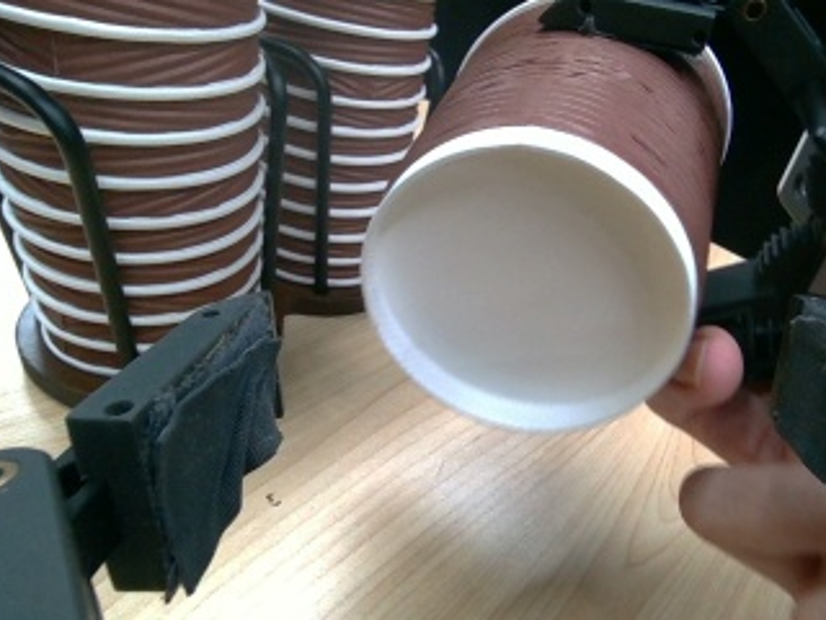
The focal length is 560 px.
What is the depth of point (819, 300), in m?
0.088
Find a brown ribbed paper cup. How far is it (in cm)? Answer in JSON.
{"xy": [535, 246], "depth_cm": 9.5}
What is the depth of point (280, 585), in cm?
18.3
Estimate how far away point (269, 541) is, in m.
0.194
